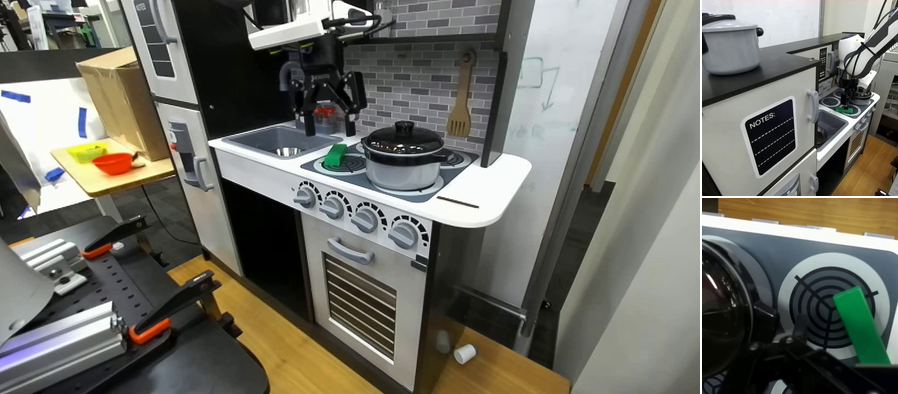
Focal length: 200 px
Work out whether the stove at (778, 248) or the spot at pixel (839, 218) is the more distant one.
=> spot at pixel (839, 218)
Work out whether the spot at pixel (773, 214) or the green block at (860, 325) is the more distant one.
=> spot at pixel (773, 214)
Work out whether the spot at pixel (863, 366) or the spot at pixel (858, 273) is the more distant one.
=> spot at pixel (858, 273)
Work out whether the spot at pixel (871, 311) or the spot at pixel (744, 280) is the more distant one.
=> spot at pixel (871, 311)
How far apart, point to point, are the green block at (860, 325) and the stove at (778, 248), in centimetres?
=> 11.4
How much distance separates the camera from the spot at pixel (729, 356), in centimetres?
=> 17.4
